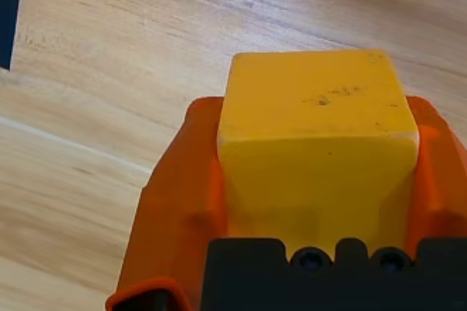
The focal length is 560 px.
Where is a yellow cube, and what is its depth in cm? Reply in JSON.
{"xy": [318, 129], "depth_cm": 11.6}
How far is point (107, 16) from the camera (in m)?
0.26
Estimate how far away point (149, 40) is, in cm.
26.1
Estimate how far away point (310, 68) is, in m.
0.14
